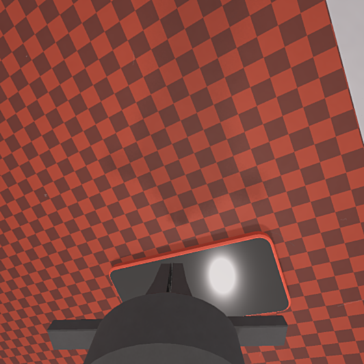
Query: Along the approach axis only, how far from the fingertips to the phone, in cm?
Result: 1.3
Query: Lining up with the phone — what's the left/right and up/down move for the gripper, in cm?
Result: right by 3.7, then down by 2.0
